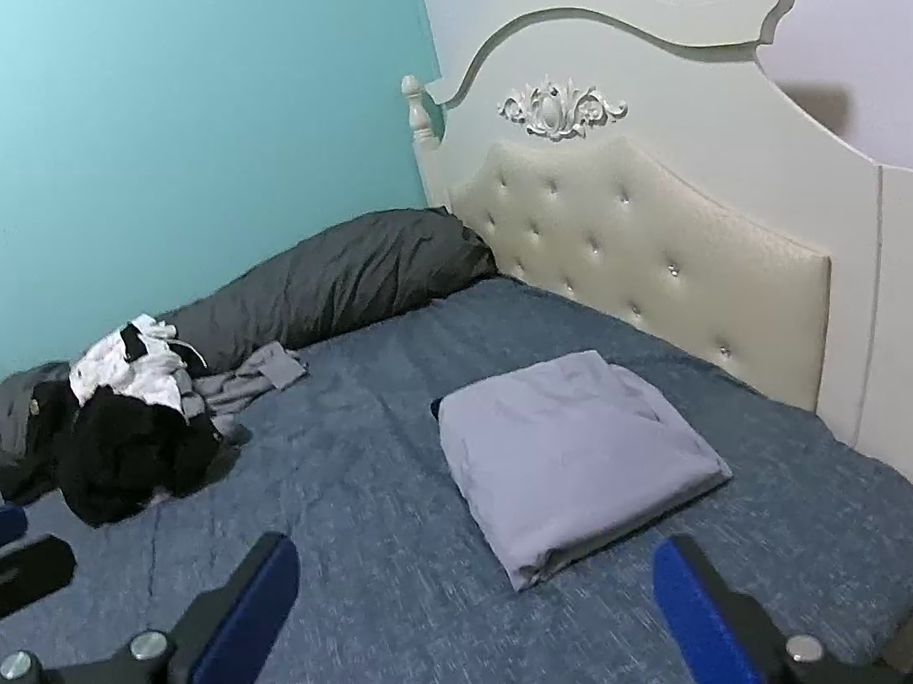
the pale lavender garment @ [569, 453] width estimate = 26.1 centimeters
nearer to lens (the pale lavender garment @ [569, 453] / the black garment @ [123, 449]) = the pale lavender garment
